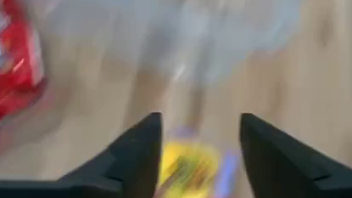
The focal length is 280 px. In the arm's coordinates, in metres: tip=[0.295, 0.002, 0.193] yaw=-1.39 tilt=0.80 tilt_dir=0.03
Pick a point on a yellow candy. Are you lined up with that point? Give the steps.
Yellow candy: pixel (186, 171)
Where the gripper would land, going straight down: (159, 179)
Gap right in the picture ≈ 0.028 m
Gap up in the picture ≈ 0.008 m
Picture right, in the arm's axes = (cos(yaw), sin(yaw)) = (cos(-1.39), sin(-1.39)) = (0.180, -0.984)
Picture up, in the arm's axes = (-sin(yaw), cos(yaw)) = (0.984, 0.180)
Move = gap right × picture right + gap up × picture up = 0.028 × (0.180, -0.984) + 0.008 × (0.984, 0.180) = (0.013, -0.026) m
Goal = tip + move = (0.295, 0.002) + (0.013, -0.026) = (0.308, -0.024) m
Length of the move = √(0.013² + (-0.026)²) = 0.029 m
Lined up (within 0.02 m)? 0.029 ≥ 0.02, so no
